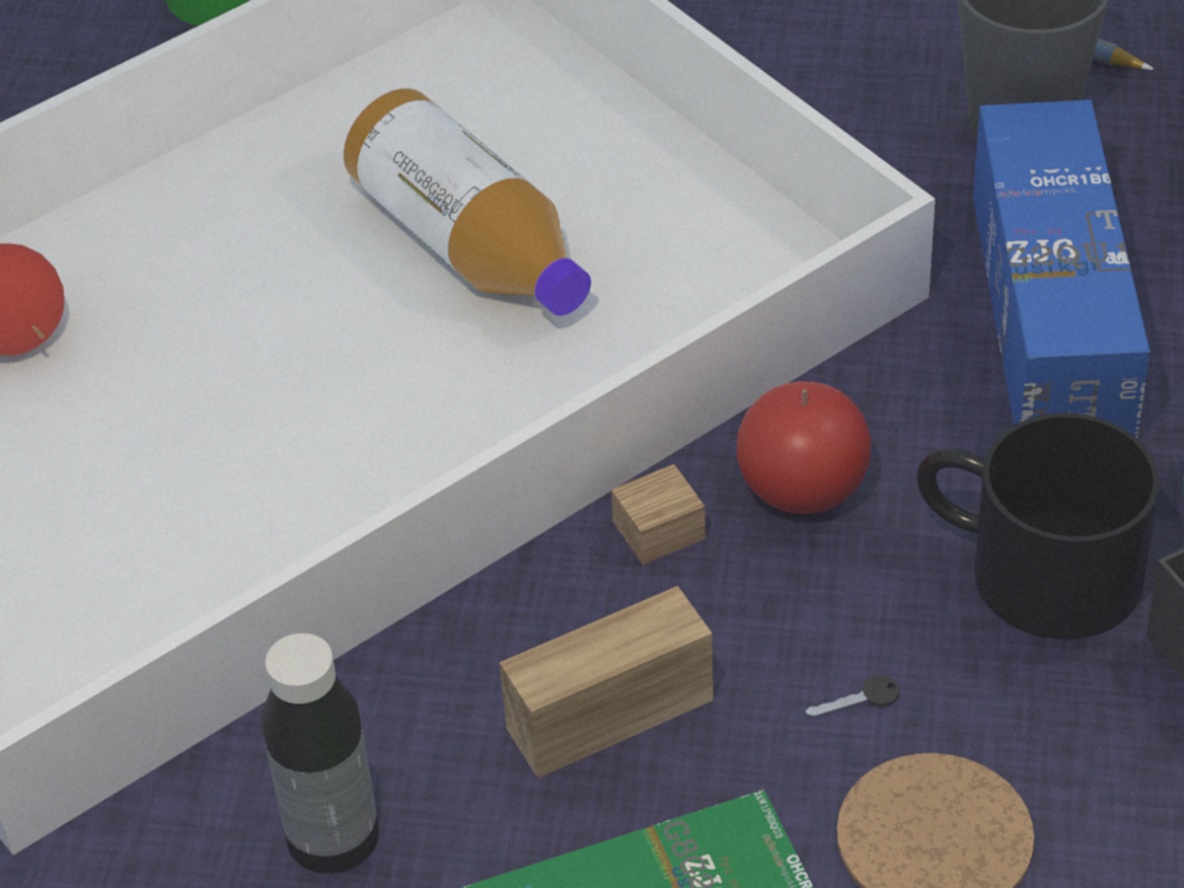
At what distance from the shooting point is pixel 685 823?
1.309 meters

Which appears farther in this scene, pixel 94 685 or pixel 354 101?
pixel 354 101

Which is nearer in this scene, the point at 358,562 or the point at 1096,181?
the point at 358,562

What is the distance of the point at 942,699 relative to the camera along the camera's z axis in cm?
137.8

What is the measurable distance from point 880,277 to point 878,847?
35.9 centimetres

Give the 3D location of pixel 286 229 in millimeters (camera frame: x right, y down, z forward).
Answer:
(-181, -127, 1634)

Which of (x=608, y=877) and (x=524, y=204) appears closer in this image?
(x=608, y=877)

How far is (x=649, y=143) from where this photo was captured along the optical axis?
1673mm

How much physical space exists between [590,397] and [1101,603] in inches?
11.03

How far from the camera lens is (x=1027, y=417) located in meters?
1.472

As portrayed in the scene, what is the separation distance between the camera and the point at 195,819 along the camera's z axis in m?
1.347

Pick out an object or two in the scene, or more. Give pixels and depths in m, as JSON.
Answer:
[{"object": "key", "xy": [869, 695], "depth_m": 1.378}, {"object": "bottle", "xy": [318, 758], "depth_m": 1.256}]

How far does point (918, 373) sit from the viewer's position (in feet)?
5.032

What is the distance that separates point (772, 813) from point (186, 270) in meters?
0.521

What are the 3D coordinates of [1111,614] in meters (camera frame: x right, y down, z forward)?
(0.262, 0.086, 1.394)

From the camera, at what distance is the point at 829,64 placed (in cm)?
172.1

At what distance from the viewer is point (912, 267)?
5.073ft

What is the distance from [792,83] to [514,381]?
305 millimetres
